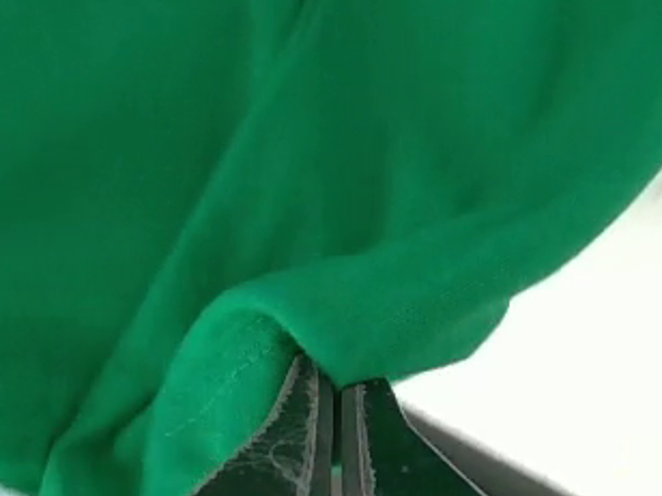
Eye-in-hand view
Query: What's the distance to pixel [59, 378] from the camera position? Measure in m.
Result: Looks like 0.165m.
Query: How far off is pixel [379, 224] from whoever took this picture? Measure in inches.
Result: That's 8.4in.
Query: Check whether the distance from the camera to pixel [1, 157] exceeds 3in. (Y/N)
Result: Y
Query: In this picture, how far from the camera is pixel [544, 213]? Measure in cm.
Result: Depth: 20.6cm.
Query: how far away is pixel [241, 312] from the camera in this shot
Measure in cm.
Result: Approximately 14.4cm.
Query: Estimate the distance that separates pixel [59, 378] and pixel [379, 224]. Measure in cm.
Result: I'd say 8.7cm.
